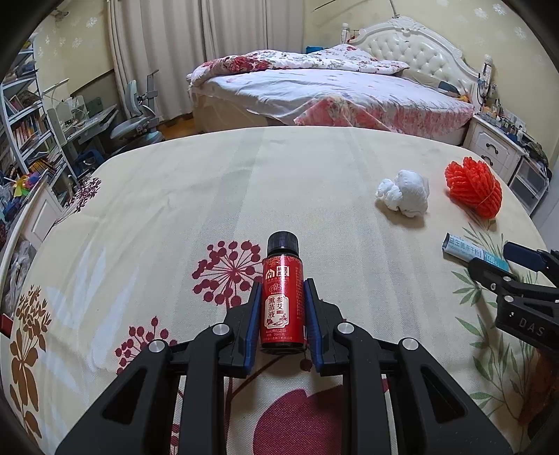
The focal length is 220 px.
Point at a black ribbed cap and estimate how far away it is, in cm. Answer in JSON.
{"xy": [282, 240], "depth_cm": 12.8}
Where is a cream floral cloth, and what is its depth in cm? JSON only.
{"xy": [160, 245], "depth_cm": 16.0}
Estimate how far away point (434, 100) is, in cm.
77.6
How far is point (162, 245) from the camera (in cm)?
16.0
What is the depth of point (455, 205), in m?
0.181
